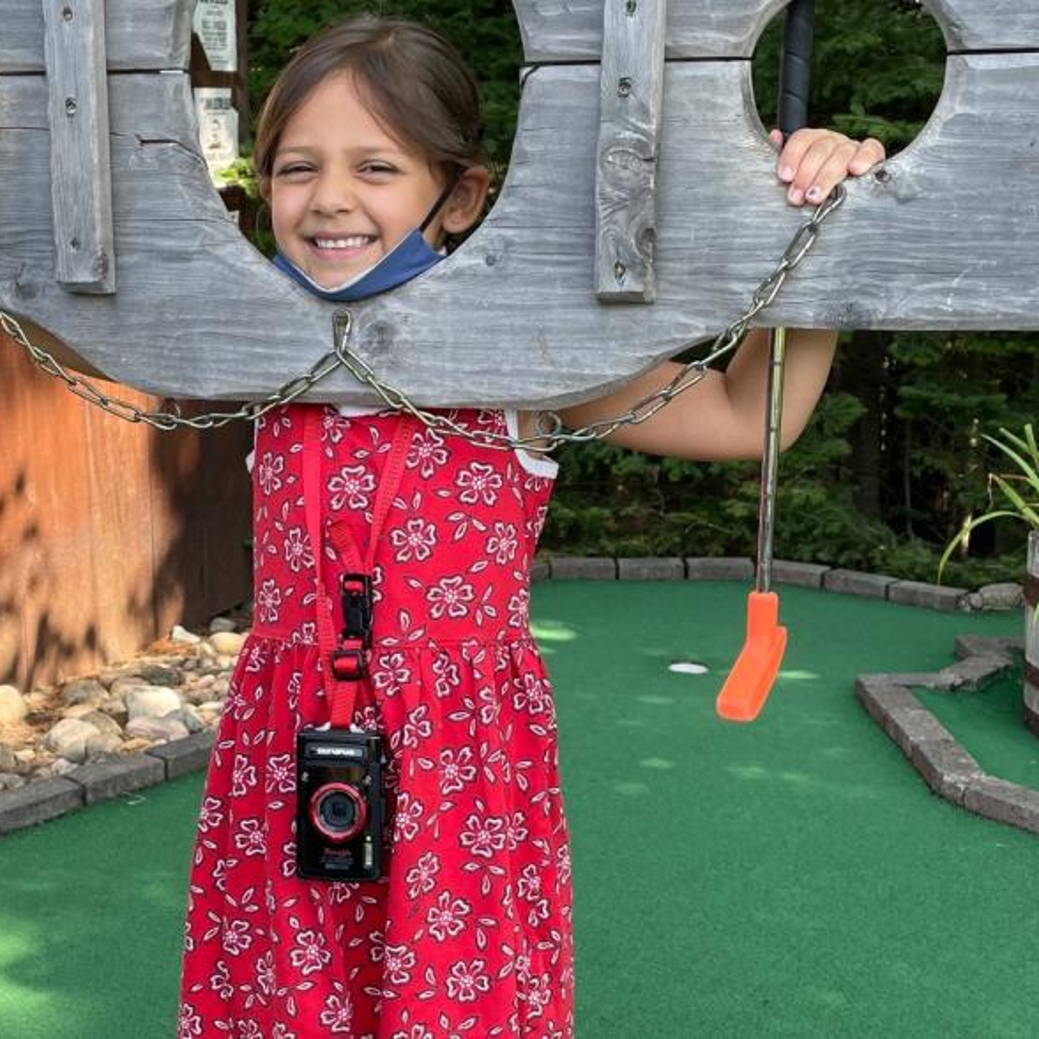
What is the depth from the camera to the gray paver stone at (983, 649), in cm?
476.6
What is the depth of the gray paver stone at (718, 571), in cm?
603.1
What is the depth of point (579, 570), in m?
6.021
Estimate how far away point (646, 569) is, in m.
6.027
